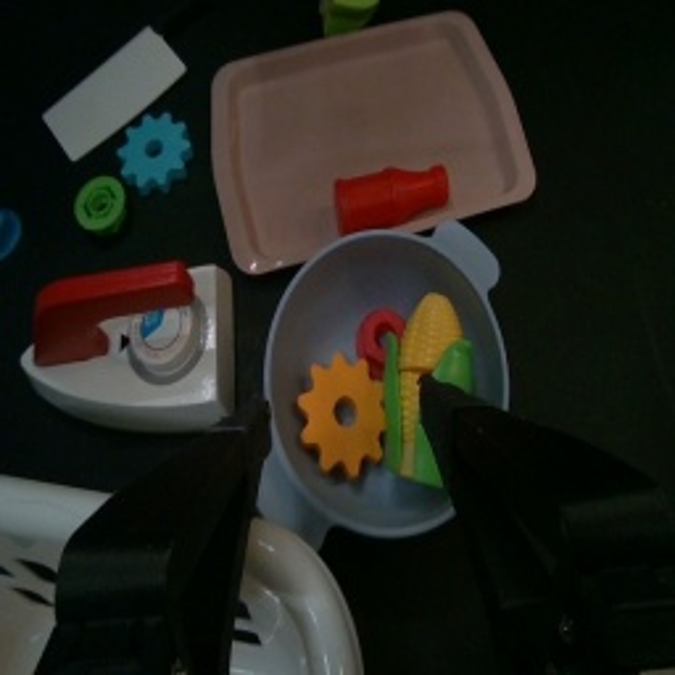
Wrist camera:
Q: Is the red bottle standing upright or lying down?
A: The red bottle is lying on its side.
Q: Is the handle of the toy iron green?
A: No, it's red.
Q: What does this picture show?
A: A dark gripper reaches over a dark surface with toys on it, including a grey bowl holding toy corn and an orange gear, a pink tray with a red bottle, and a white and red toy iron.
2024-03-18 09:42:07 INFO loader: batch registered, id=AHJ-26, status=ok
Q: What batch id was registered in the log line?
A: The batch id registered was AHJ-26.
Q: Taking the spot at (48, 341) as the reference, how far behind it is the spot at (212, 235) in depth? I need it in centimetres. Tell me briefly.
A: The extra depth of the spot at (212, 235) over the spot at (48, 341) is 7.2 cm.
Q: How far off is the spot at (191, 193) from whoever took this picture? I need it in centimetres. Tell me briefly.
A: Relative to the camera, the spot at (191, 193) sits at a depth of 31.3 cm.
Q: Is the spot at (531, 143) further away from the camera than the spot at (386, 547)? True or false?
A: True.
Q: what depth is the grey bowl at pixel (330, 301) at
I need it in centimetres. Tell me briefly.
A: Along the camera's viewing axis, the grey bowl at pixel (330, 301) is 24.7 cm out.
